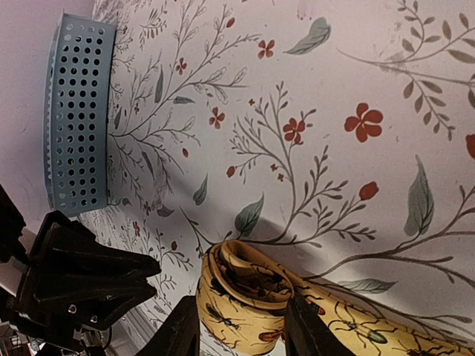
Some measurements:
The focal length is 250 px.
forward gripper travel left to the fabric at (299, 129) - 56 mm.
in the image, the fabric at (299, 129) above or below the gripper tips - Above.
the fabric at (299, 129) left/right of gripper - Right.
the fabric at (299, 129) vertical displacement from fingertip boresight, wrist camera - Up 57 mm.
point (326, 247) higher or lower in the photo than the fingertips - Higher.
